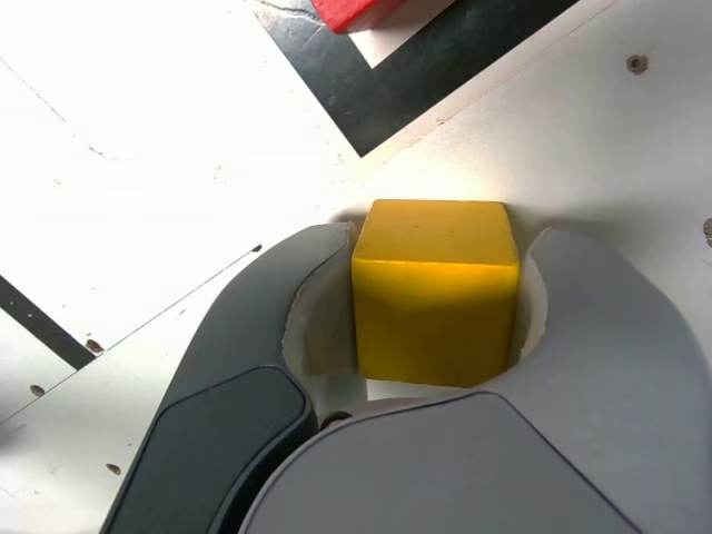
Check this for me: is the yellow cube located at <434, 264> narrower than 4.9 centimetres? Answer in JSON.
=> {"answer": true}
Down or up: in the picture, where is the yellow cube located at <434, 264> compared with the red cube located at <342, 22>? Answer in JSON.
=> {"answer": "down"}
